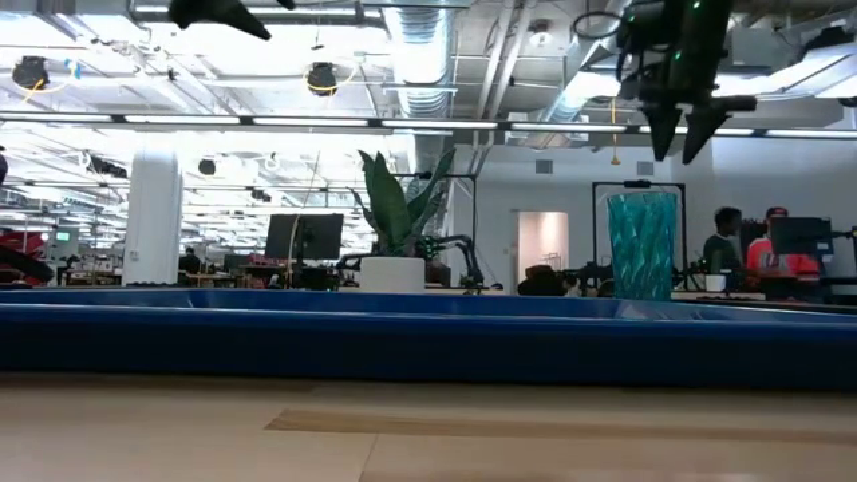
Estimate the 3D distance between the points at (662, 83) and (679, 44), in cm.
7.1
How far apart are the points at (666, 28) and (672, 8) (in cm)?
2.5
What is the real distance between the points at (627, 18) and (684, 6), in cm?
7.5
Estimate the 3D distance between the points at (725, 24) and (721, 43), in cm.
2.2
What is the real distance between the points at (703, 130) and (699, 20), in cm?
13.8
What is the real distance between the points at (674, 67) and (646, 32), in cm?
6.9
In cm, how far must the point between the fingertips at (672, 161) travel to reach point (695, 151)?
3.0
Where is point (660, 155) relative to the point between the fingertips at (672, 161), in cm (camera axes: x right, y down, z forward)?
-2.5, -0.4, -1.6
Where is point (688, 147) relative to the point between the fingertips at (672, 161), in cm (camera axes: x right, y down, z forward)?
2.4, -1.9, 0.3
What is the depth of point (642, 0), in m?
0.618
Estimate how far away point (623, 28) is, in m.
0.618
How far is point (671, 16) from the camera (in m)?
0.582
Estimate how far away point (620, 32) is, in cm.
62.3
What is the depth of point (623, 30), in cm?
61.9
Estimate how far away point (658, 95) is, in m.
0.539
